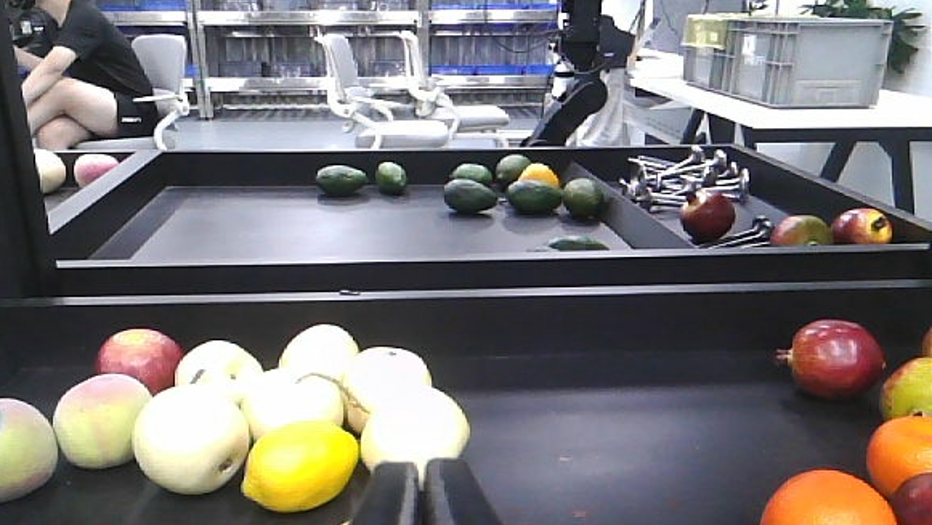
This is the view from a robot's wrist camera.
In this photo, which edge of the lemon faces toward the apple: right or left?
(A) right (B) left
B
Which way, right or left in the camera's view, would the lemon move if kicked on the side turned toward the apple?
(A) left (B) right
B
